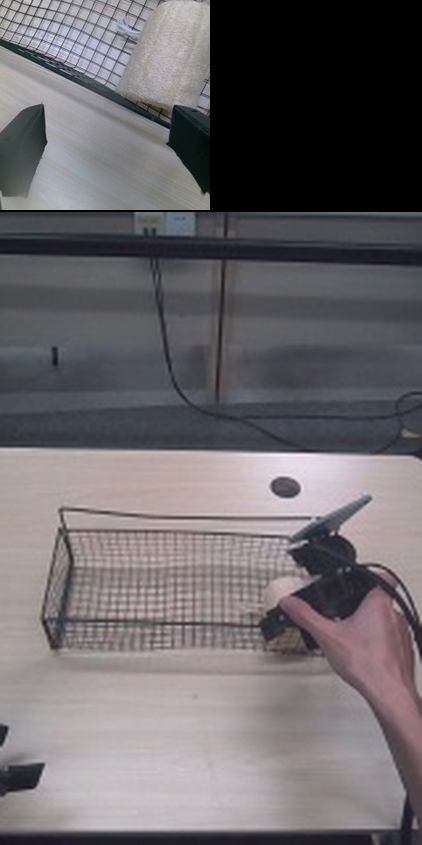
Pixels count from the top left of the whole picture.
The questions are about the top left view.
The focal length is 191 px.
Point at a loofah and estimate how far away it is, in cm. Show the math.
Position in the image: (171, 52)
Opposite edges: (138, 39), (206, 69)
Size in the image = √((206 - 138)² + (69 - 39)²) = 74 px
Actual size ≈ 5.4 cm
Distance from the camera = focal length · actual size / size in the image = 191 · 5.4 / 74 = 13.9 cm
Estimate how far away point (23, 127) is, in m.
0.07
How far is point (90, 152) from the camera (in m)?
0.21
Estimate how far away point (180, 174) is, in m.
0.19
